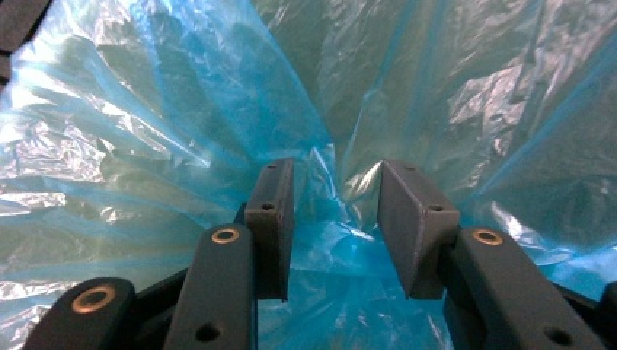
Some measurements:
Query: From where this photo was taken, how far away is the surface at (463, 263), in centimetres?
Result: 6.8 centimetres
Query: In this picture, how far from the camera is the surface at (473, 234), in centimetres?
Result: 7.4 centimetres
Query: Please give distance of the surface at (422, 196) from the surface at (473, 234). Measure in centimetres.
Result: 1.6 centimetres
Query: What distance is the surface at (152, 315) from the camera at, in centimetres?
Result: 6.7 centimetres
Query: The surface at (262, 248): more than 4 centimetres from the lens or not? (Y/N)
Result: Y
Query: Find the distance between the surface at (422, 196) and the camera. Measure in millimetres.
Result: 84 millimetres
